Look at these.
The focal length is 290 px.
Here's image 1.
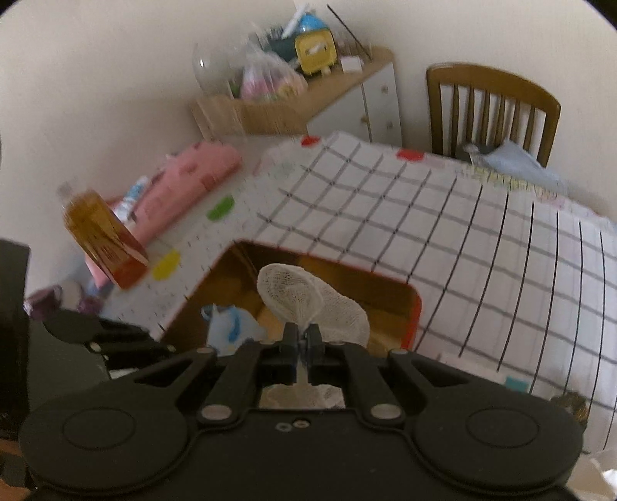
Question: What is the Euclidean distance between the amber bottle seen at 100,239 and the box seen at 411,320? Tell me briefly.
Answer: Looks like 0.369 metres.

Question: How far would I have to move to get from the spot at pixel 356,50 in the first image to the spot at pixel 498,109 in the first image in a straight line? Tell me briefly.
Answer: 0.504 metres or so.

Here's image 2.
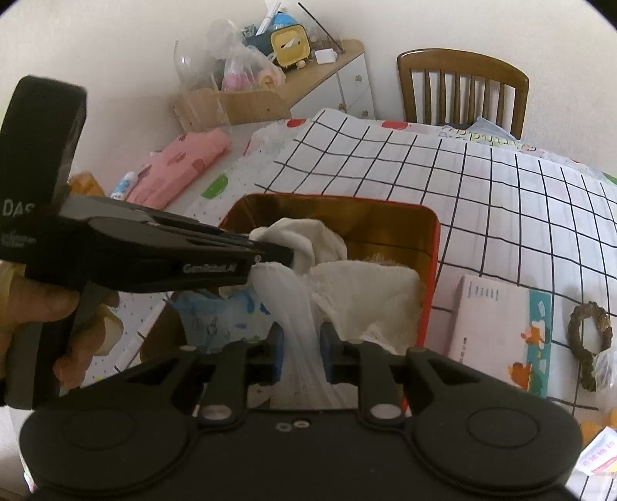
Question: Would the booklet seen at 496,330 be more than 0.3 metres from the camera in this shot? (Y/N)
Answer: N

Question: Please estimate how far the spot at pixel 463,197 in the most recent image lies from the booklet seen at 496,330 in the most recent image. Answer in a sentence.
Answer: That's roughly 0.171 metres.

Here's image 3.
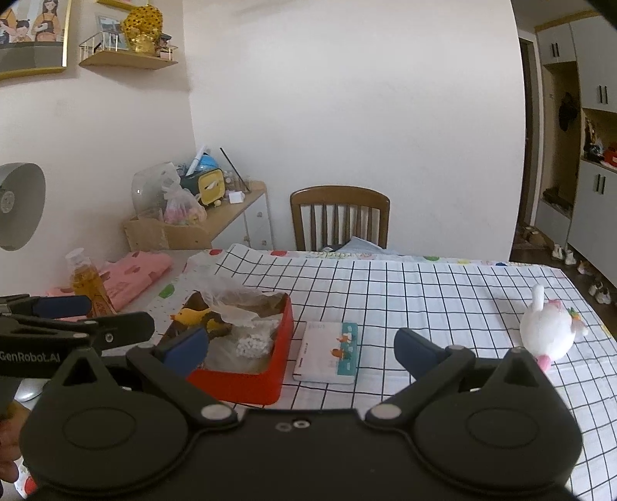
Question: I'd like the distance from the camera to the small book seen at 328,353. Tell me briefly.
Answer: 0.399 metres.

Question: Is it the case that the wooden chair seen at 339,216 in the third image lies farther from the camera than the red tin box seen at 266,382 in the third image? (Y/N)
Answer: Y

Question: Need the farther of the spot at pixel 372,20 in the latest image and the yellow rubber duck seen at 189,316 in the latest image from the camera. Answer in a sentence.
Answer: The spot at pixel 372,20 in the latest image sits farther back.

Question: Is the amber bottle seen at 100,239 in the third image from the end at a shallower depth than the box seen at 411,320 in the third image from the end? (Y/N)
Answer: N

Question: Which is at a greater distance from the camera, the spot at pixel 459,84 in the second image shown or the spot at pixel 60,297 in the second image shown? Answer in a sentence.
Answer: The spot at pixel 459,84 in the second image shown is the more distant one.

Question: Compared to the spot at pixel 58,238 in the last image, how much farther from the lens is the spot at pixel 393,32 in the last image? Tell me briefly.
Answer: Roughly 0.292 metres farther from the camera.

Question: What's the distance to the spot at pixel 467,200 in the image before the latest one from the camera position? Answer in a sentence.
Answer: The camera is 0.274 metres from the spot at pixel 467,200 in the image before the latest one.

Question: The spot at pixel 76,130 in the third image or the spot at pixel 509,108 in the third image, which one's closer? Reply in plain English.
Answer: Looks like the spot at pixel 76,130 in the third image.

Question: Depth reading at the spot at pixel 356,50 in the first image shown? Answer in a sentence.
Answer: I'd say 0.751 metres.

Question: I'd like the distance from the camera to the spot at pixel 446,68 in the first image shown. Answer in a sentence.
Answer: Its depth is about 0.653 metres.

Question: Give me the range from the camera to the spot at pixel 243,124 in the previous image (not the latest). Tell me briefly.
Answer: 0.564 metres, roughly.

